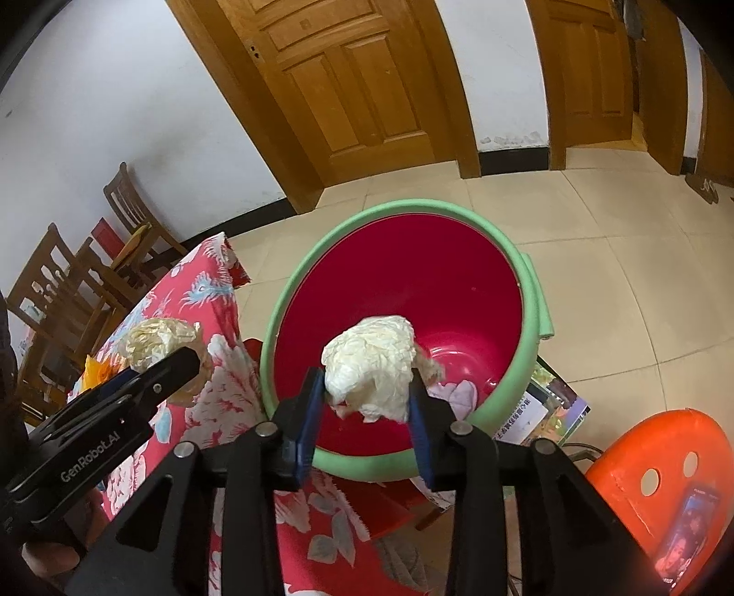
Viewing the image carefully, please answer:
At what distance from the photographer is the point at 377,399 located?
4.16 inches

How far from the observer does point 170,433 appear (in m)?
0.191

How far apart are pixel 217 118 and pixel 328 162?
26.33 inches

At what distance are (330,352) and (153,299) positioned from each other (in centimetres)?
42.1

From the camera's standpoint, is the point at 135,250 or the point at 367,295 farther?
the point at 135,250

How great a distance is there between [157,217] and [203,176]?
63.3cm

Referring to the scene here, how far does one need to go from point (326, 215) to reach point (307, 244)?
210 mm

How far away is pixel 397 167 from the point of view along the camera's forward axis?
138.5 cm

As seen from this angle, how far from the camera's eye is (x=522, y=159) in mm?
1010

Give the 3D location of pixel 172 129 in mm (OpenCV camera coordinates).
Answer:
(-1037, -944, 1036)

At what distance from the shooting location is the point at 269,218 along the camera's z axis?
1.547 meters

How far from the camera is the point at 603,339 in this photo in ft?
1.853

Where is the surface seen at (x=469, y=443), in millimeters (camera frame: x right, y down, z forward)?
(29, 39, 69)

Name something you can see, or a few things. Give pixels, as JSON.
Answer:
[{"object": "orange stool", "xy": [661, 463]}]

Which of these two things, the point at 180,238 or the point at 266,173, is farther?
the point at 180,238

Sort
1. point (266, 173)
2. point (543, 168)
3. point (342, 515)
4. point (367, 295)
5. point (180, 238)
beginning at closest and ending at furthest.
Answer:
point (342, 515)
point (367, 295)
point (543, 168)
point (266, 173)
point (180, 238)

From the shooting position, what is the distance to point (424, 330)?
41.6 centimetres

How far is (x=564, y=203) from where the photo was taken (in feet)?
2.869
